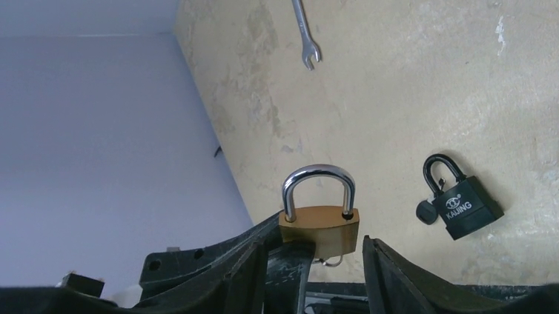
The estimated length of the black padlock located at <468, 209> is 0.084 meters.
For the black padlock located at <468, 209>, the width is 0.051 meters.
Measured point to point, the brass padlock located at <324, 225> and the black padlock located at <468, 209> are 0.219 meters apart.
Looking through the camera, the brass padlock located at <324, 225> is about 0.146 meters away.
